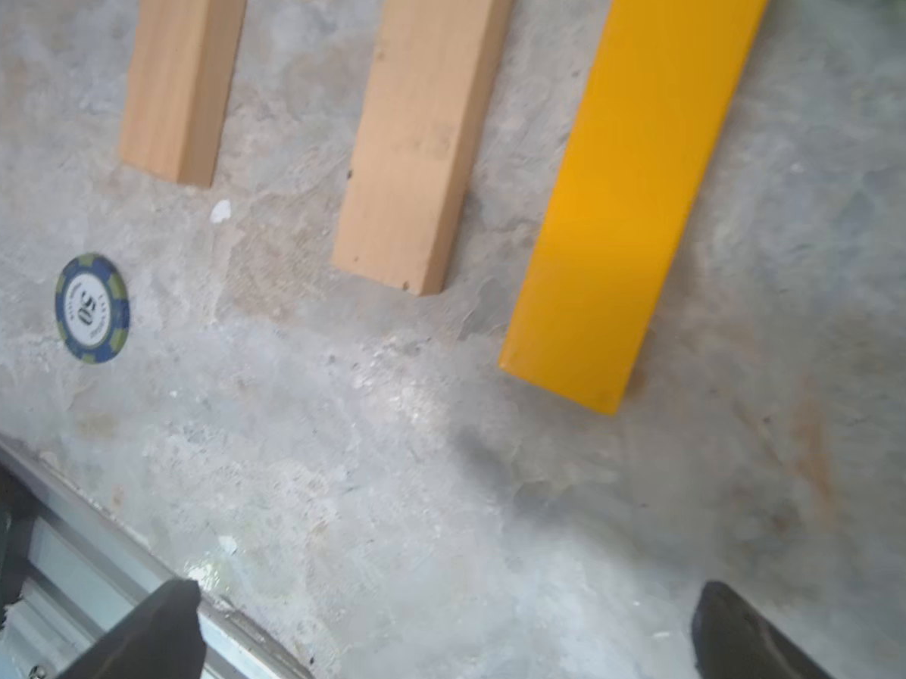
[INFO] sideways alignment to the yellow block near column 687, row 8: Right: 5.0 centimetres.
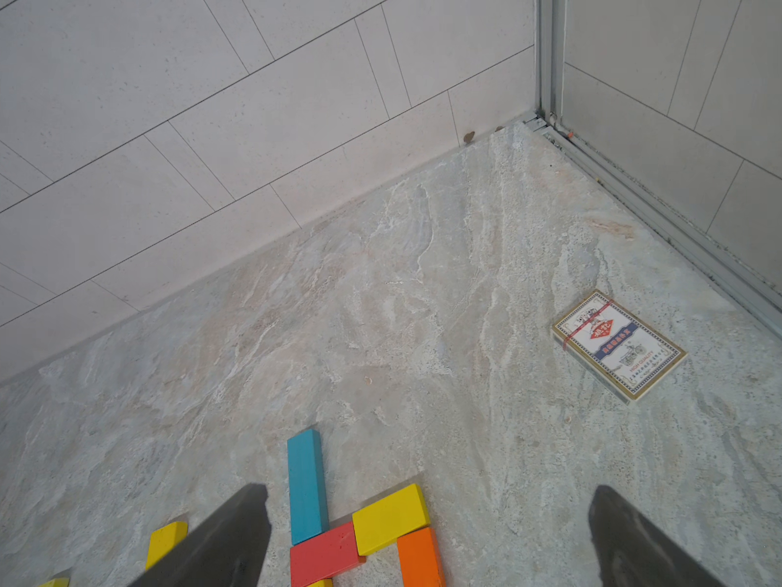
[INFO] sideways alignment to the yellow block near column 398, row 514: Left: 2.3 centimetres.
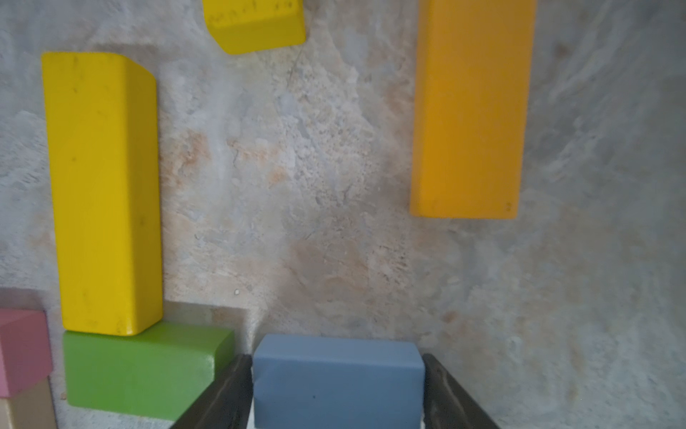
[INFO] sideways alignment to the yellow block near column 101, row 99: Left: 7.9 centimetres.
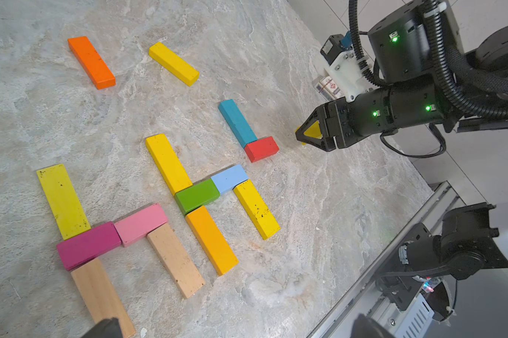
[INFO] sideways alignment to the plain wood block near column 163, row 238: Left: 9.5 centimetres.
